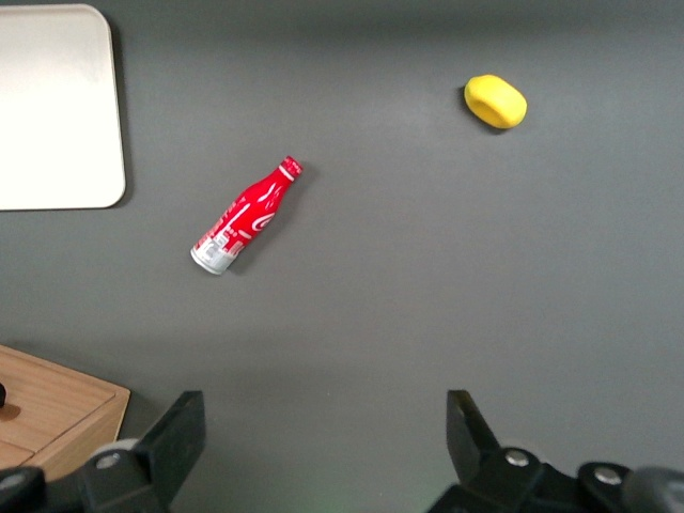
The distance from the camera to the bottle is 53.7 centimeters.
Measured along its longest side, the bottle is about 19.1 centimeters.
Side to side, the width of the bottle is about 5.3 centimeters.
